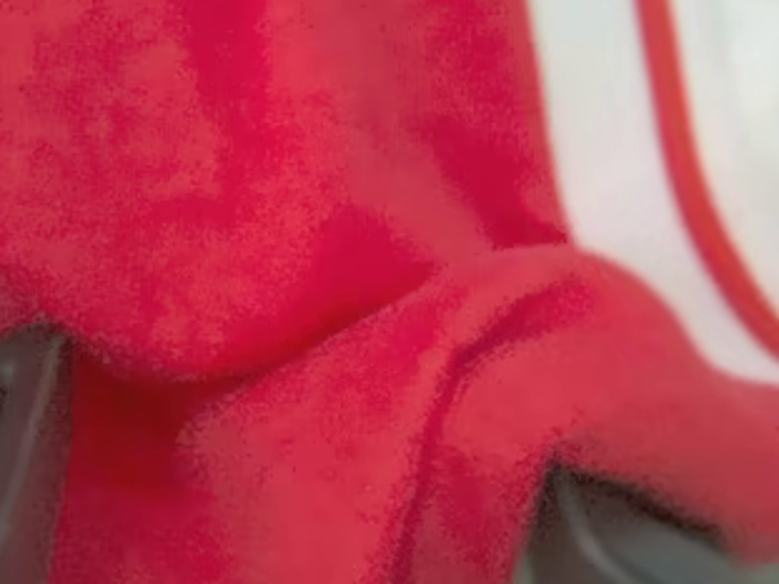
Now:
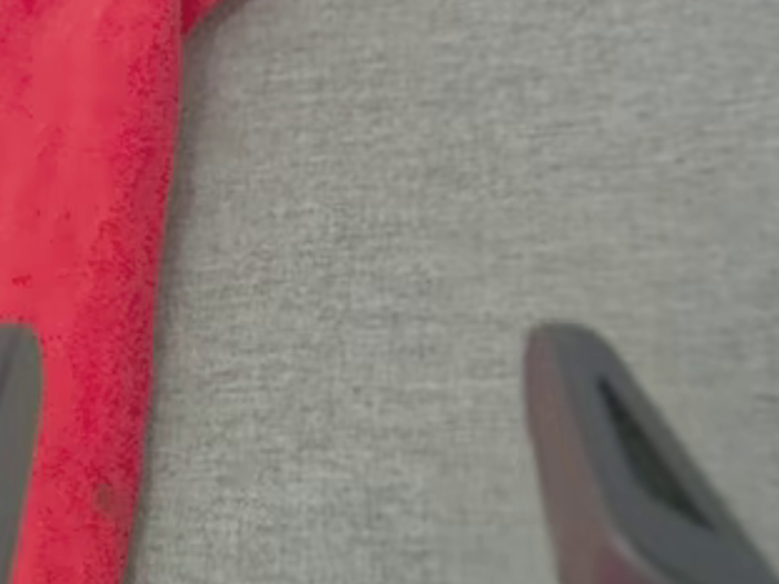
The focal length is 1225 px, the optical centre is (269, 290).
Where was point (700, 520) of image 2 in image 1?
on the gripper
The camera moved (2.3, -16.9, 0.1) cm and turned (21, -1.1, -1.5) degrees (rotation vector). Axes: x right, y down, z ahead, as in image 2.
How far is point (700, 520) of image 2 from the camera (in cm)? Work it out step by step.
Match in image 1: it moves with the camera, so can't triangulate
Depth by eye ≈ 8.5 cm
